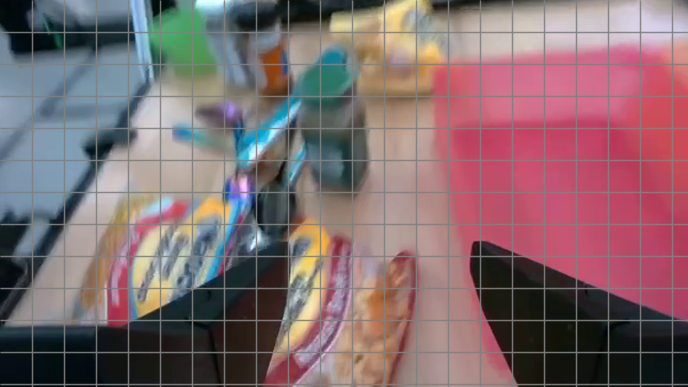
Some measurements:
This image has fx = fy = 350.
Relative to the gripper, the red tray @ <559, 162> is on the right.
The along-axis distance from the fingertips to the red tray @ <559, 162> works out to 21 centimeters.
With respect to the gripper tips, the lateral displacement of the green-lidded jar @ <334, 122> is 2 centimeters left.
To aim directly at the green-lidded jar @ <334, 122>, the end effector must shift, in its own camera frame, up.
